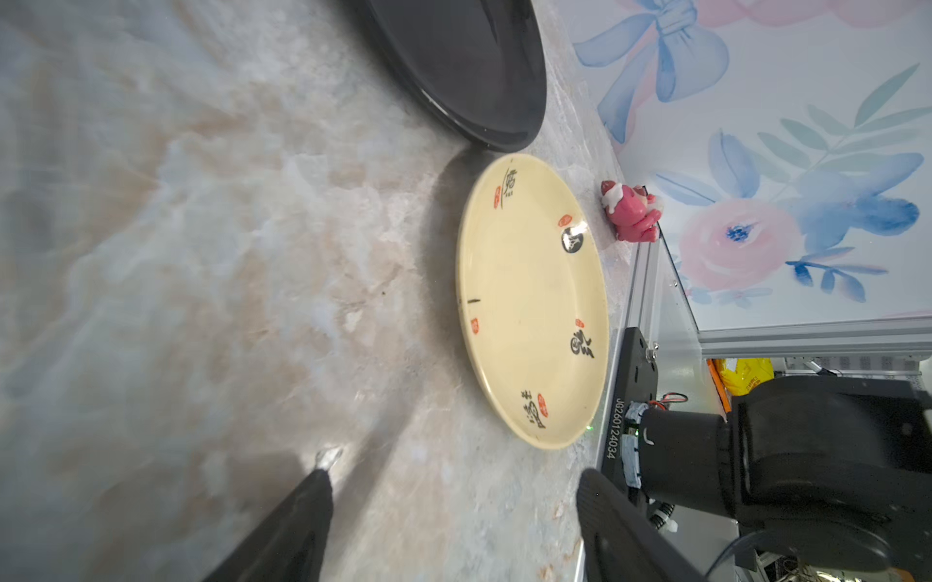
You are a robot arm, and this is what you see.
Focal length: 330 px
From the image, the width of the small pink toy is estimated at fifty-three millimetres.
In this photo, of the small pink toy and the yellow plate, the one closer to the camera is the yellow plate.
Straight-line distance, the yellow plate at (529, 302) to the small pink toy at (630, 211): one hundred sixty-two millimetres.
